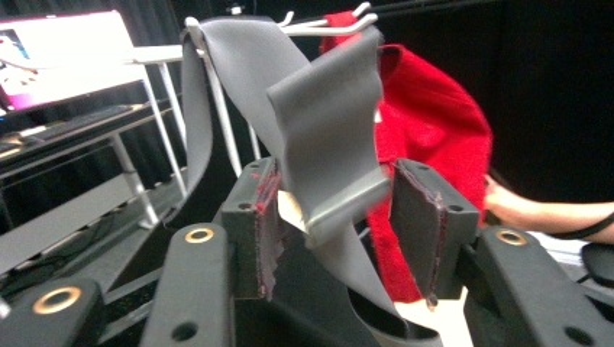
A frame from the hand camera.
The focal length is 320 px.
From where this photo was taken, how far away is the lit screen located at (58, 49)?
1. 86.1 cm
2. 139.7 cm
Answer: 2
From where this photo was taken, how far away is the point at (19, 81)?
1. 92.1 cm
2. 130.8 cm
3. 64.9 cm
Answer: 2
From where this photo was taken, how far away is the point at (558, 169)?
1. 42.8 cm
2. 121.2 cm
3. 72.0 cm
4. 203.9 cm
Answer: 2
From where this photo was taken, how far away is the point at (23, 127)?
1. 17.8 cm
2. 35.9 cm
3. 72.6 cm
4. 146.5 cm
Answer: 4
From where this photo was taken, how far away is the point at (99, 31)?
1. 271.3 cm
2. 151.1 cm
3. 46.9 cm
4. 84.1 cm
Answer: 2
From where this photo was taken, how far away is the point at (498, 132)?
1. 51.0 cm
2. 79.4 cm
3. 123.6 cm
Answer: 3
